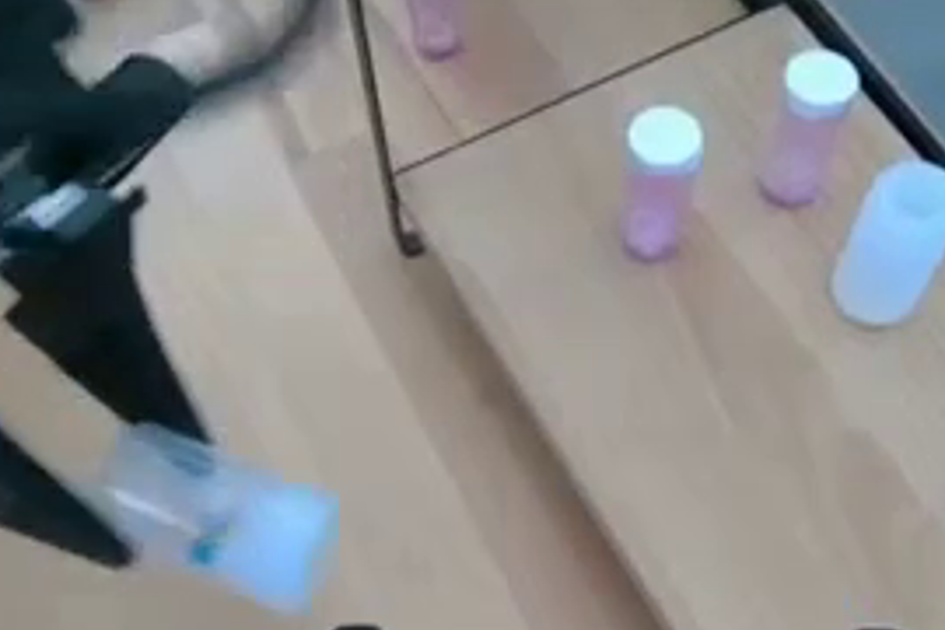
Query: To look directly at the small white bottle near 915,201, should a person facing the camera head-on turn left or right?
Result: Left
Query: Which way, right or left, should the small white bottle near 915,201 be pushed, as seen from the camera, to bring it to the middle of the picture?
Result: Left
